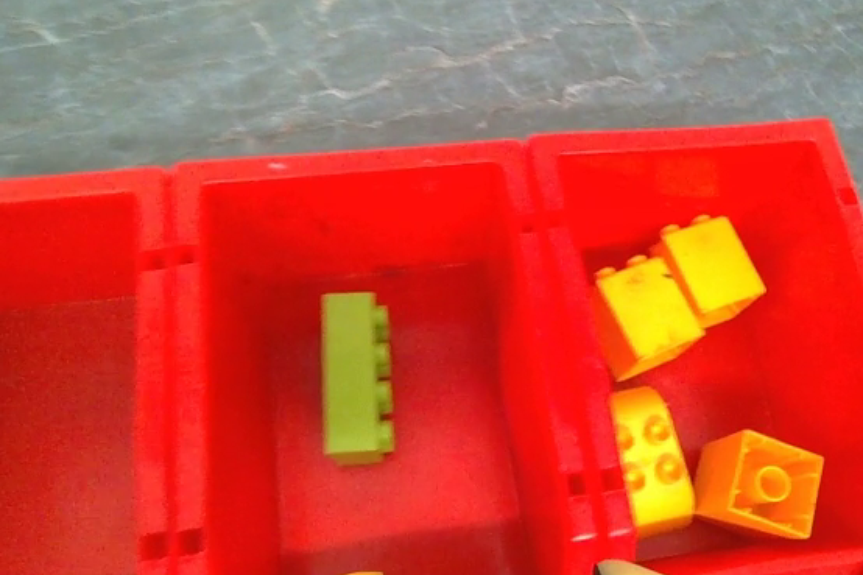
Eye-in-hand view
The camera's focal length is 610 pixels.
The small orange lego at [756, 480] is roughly 1.8 inches across.
